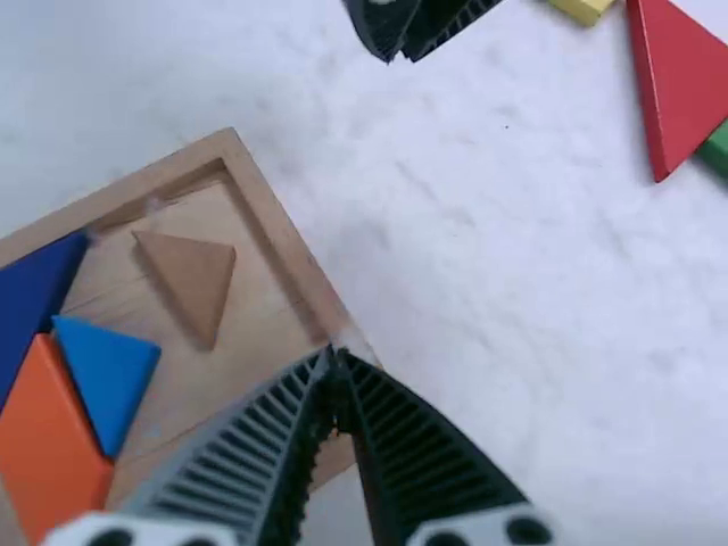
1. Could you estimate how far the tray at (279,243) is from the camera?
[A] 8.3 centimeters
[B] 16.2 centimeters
B
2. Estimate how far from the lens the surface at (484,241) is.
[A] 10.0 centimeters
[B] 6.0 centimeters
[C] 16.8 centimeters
C
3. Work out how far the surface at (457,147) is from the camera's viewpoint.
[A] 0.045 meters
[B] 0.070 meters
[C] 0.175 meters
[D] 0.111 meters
C
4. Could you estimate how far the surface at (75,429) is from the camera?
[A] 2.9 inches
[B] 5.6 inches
B
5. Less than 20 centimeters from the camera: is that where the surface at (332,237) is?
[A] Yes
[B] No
A
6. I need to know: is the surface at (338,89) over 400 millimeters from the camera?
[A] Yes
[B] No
B
